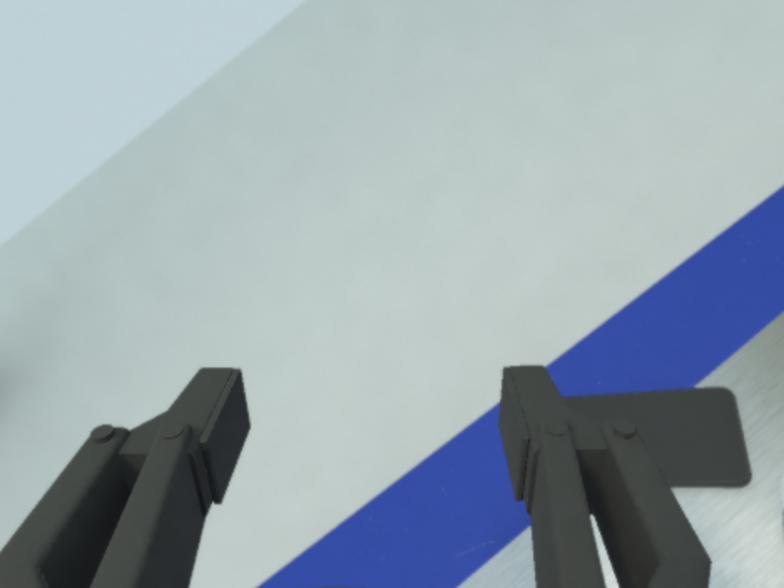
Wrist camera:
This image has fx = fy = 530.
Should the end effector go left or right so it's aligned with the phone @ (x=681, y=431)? To bring the tool in line with the phone @ (x=681, y=431), nudge it right.
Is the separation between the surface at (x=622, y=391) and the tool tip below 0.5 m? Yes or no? Yes
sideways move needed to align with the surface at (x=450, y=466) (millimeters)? The lateral move that lines the hand up with the surface at (x=450, y=466) is 45 mm to the right.
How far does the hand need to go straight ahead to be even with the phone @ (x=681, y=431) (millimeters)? Looking down the gripper's axis, the fingertips are behind the phone @ (x=681, y=431) by 174 mm.
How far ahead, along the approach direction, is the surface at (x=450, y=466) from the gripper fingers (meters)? The forward offset of the surface at (x=450, y=466) from the gripper's fingertips along the gripper's pointing direction is 0.227 m.
